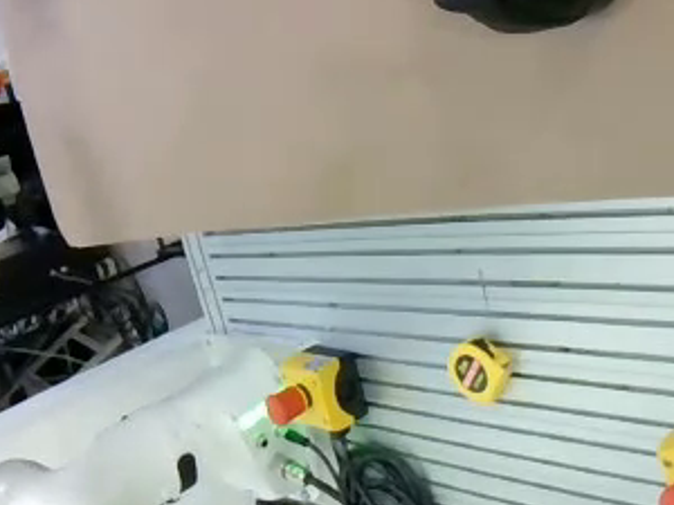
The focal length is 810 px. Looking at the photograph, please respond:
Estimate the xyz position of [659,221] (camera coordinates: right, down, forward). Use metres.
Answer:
(0.235, -0.026, 0.569)

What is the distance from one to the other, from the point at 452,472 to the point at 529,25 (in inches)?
23.26

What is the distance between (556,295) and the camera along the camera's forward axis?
667mm

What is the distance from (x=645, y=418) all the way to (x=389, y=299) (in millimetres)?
298

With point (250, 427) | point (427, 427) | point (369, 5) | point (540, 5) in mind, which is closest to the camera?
point (540, 5)

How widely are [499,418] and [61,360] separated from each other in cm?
313.1

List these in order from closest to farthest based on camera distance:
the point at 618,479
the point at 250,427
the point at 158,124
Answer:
the point at 618,479, the point at 158,124, the point at 250,427

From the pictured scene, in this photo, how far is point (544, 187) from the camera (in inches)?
18.62

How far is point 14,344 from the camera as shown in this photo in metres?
3.37

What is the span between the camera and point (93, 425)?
1.96m

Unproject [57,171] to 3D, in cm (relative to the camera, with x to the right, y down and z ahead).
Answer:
(-36.2, -10.8, 101.4)

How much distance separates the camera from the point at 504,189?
1.628 ft

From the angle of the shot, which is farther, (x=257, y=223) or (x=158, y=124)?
(x=158, y=124)

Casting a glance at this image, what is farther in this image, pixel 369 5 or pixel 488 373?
pixel 488 373

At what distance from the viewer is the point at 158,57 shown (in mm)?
743

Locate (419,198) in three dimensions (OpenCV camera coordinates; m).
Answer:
(0.055, -0.037, 0.555)

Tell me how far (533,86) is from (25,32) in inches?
29.20

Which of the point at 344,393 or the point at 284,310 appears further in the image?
the point at 284,310

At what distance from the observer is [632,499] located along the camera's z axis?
2.204 feet

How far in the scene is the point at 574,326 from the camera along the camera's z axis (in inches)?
26.11

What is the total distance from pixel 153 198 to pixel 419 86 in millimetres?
404

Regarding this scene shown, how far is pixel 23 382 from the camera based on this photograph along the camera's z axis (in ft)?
11.50

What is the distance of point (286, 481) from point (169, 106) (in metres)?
0.50
